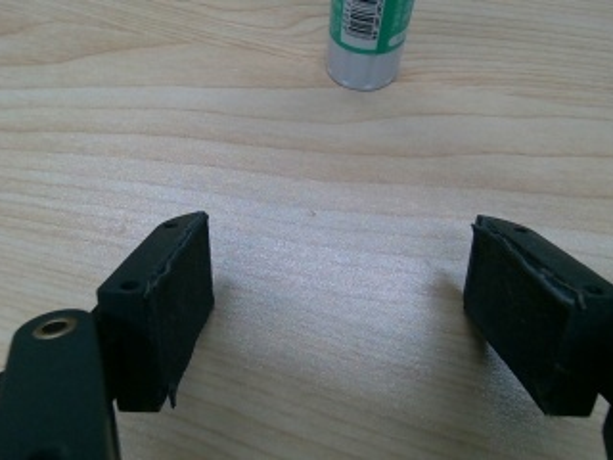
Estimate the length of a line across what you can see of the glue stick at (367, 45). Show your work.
True span ~ 2.2 cm
Opposite edges: (330, 45), (403, 45)
Apparent span = 403 - 330 = 73 px
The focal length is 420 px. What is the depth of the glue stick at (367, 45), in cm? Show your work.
Depth = focal length * true span / apparent span = 420 * 2.2 / 73 = 12.7 cm
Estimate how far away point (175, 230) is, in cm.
8.2
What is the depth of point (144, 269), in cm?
6.8
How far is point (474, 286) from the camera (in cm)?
9.2
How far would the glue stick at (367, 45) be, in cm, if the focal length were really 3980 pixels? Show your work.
Depth = focal length * true span / apparent span = 3980 * 2.2 / 73 = 119.9 cm
